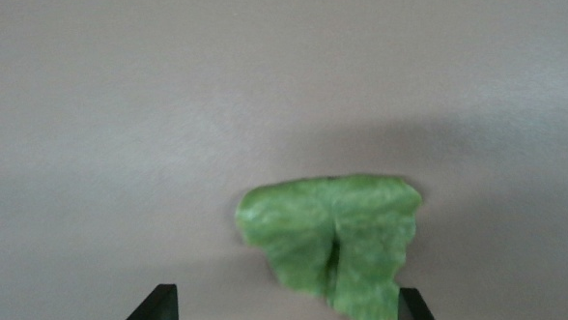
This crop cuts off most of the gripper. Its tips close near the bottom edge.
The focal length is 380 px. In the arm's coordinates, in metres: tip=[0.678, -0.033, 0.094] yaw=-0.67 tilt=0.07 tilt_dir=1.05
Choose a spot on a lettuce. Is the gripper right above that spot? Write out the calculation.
Lettuce: at (333, 242)
Spot straight below the gripper: (298, 253)
Gap right in the image ~ 0.024 m
Gap up in the image ~ 0.006 m
Image right, in the arm's axes = (cos(yaw), sin(yaw)) = (cos(-0.67), sin(-0.67)) = (0.784, -0.621)
Image up, in the arm's axes = (-sin(yaw), cos(yaw)) = (0.621, 0.784)
Move = gap right * image right + gap up * image up = 0.024 * (0.784, -0.621) + 0.006 * (0.621, 0.784) = (0.023, -0.010) m
Goal = tip + move = (0.678, -0.033) + (0.023, -0.010) = (0.701, -0.043) m
Distance to move = sqrt(0.023**2 + (-0.010)**2) = 0.025 m
Lined up (within 0.02 m)? 0.025 >= 0.02, so no
